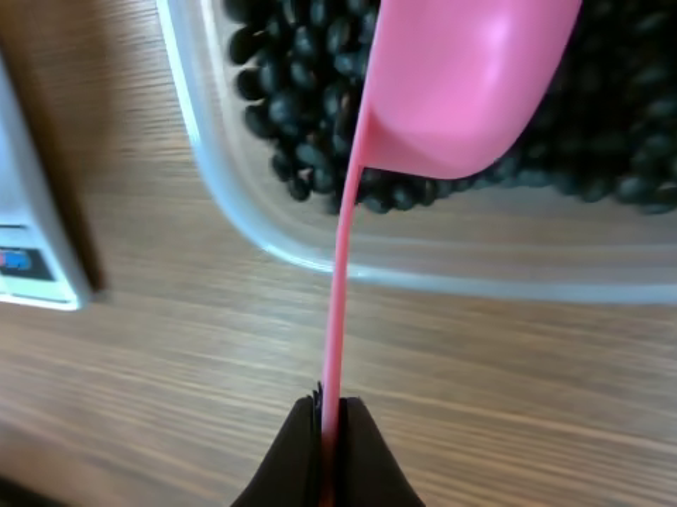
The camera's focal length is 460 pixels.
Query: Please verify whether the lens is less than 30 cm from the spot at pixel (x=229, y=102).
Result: Yes
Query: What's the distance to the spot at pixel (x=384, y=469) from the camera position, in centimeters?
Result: Around 6.4 cm
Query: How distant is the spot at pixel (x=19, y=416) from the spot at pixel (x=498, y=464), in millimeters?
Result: Around 438 mm
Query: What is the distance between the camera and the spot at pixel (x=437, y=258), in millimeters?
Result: Around 191 mm
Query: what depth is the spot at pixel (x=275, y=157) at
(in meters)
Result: Around 0.135 m
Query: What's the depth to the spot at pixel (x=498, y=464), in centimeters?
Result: Around 22.1 cm
